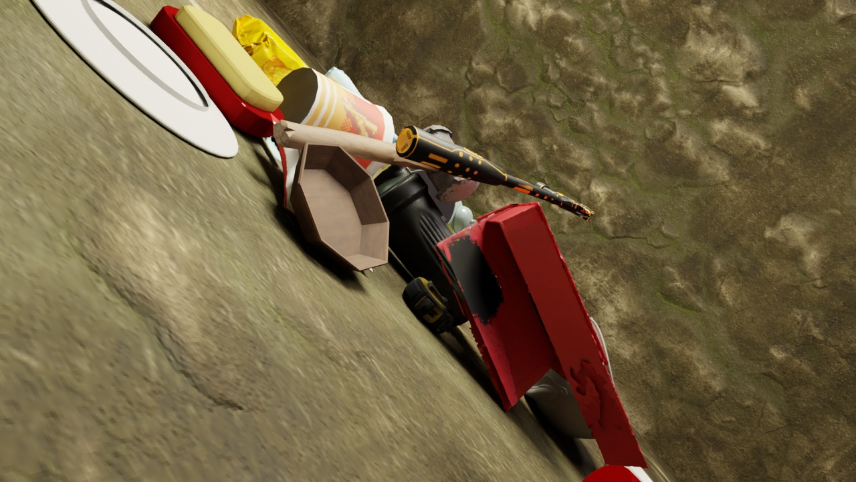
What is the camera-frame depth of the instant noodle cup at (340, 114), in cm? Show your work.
Edge pixels: (288, 73), (392, 142)
True size across the line of sight ≈ 15.7 cm
Size in pixels = sqrt((392 - 288)^2 + (142 - 73)^2) = 125 px
Focal length ≈ 610 px
Depth = focal length * true size / size in pixels = 610 * 15.7 / 125 = 76.6 cm
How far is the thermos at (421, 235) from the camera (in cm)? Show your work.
Edge pixels: (420, 170), (454, 324)
True size across the line of sight ≈ 20.7 cm
Size in pixels = sqrt((454 - 420)^2 + (324 - 170)^2) = 158 px
Depth = focal length * true size / size in pixels = 610 * 20.7 / 158 = 79.9 cm
